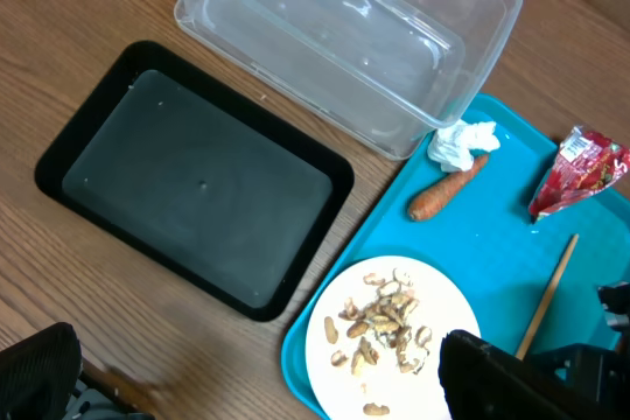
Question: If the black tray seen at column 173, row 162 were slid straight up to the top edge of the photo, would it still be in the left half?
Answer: yes

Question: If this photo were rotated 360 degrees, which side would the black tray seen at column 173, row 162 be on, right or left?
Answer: left

